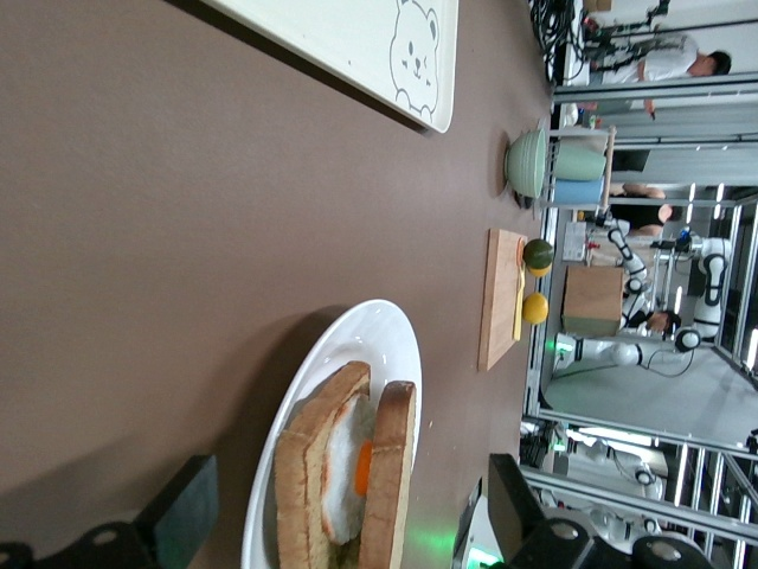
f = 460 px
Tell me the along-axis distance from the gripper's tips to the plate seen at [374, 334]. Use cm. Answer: Approximately 16.9cm.
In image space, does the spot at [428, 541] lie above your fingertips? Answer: No.
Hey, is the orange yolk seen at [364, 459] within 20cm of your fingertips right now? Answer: yes
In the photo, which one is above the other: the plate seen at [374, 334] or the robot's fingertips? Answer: The plate seen at [374, 334].
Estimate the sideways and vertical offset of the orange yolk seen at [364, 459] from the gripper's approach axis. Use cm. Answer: Left by 0.2cm / down by 5.5cm.
